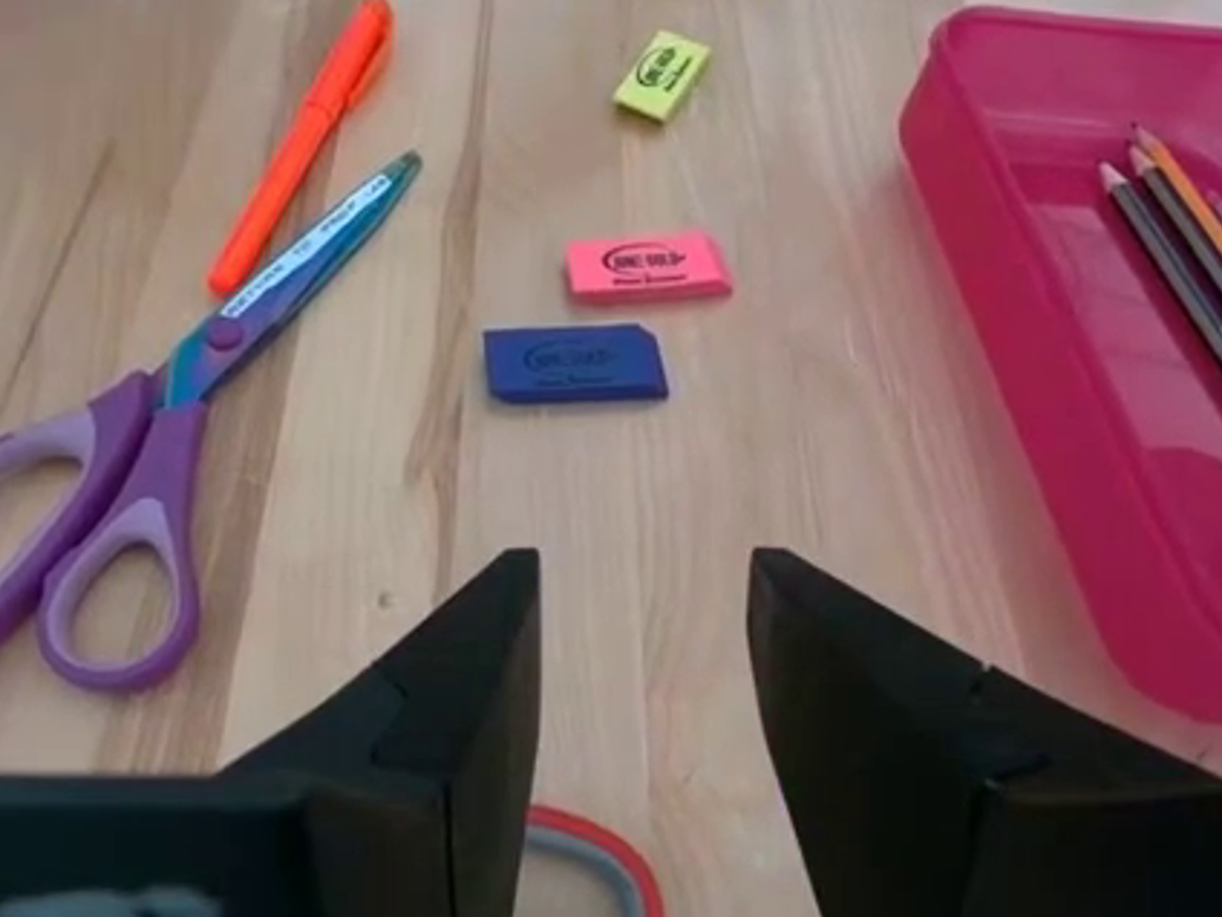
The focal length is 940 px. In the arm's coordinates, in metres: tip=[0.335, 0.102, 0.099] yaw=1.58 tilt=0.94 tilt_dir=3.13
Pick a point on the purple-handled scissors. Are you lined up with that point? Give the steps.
Purple-handled scissors: pixel (128, 433)
Where the gripper would land if lowered straight down: (585, 794)
Offset right in the picture ≈ -0.113 m
Offset up in the picture ≈ 0.080 m
Picture right, in the arm's axes = (cos(yaw), sin(yaw)) = (cos(1.58), sin(1.58)) = (-0.009, 1.000)
Picture up, in the arm's axes = (-sin(yaw), cos(yaw)) = (-1.000, -0.009)
Move = offset right × picture right + offset up × picture up = -0.113 × (-0.009, 1.000) + 0.080 × (-1.000, -0.009) = (-0.079, -0.114) m
Target = tip + move = (0.335, 0.102) + (-0.079, -0.114) = (0.256, -0.012) m
Length of the move = √((-0.079)² + (-0.114)²) = 0.139 m
Lined up (within 0.02 m)? 0.139 ≥ 0.02, so no
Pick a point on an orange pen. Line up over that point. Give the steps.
Orange pen: pixel (358, 59)
Where the gripper would land if lowered straight down: (585, 794)
Offset right in the picture ≈ -0.075 m
Offset up in the picture ≈ 0.233 m
Picture right, in the arm's axes = (cos(yaw), sin(yaw)) = (cos(1.58), sin(1.58)) = (-0.009, 1.000)
Picture up, in the arm's axes = (-sin(yaw), cos(yaw)) = (-1.000, -0.009)
Move = offset right × picture right + offset up × picture up = -0.075 × (-0.009, 1.000) + 0.233 × (-1.000, -0.009) = (-0.232, -0.077) m
Target = tip + move = (0.335, 0.102) + (-0.232, -0.077) = (0.103, 0.025) m
Length of the move = √((-0.232)² + (-0.077)²) = 0.244 m
Lined up before moving (within 0.02 m)? 0.244 ≥ 0.02, so no
